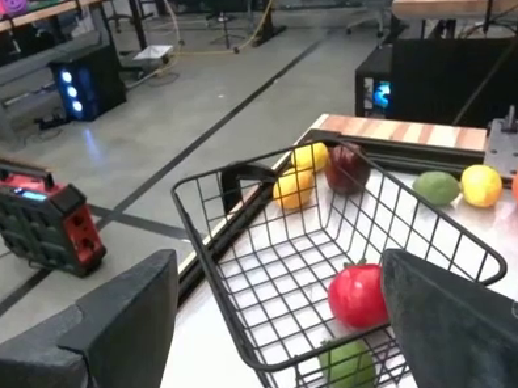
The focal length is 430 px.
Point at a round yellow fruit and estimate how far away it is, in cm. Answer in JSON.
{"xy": [481, 185], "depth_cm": 56.0}
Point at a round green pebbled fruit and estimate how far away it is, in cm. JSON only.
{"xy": [436, 186], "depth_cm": 57.9}
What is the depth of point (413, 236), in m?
0.547
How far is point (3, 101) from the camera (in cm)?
322.4
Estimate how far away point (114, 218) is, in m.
2.247
